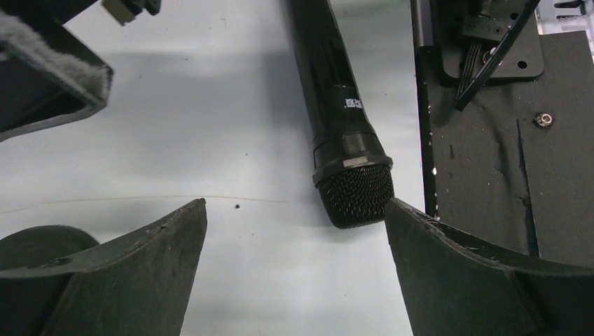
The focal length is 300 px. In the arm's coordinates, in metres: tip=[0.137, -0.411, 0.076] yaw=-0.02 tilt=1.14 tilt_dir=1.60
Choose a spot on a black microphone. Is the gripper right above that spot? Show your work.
Black microphone: at (353, 183)
Where the gripper would land: (305, 220)
Error right in the image: about 0.031 m
Error up in the image: about 0.016 m
Image right, in the arm's axes = (cos(yaw), sin(yaw)) = (cos(-0.02), sin(-0.02)) = (1.000, -0.020)
Image up, in the arm's axes = (-sin(yaw), cos(yaw)) = (0.020, 1.000)
Move = error right * image right + error up * image up = 0.031 * (1.000, -0.020) + 0.016 * (0.020, 1.000) = (0.031, 0.015) m
Goal = tip + move = (0.137, -0.411) + (0.031, 0.015) = (0.168, -0.396) m
Distance to move = sqrt(0.031^2 + 0.015^2) = 0.034 m
Lined up (within 0.02 m)? 0.034 >= 0.02, so no
